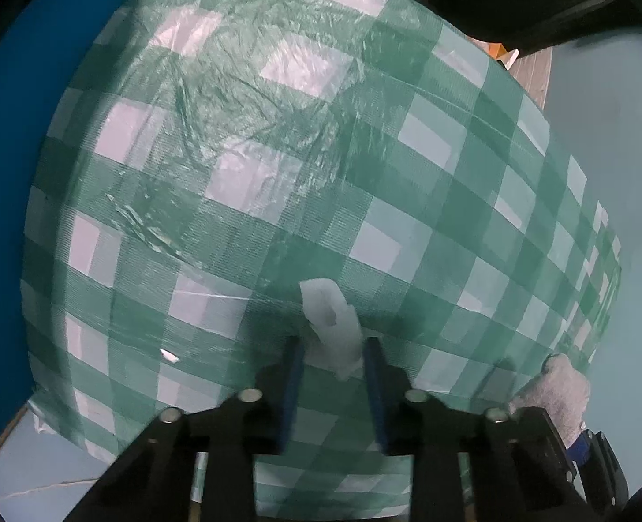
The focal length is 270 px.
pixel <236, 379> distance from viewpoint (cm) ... 12.6
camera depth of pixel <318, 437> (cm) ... 14.3
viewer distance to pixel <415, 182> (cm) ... 11.9
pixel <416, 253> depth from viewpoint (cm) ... 12.7
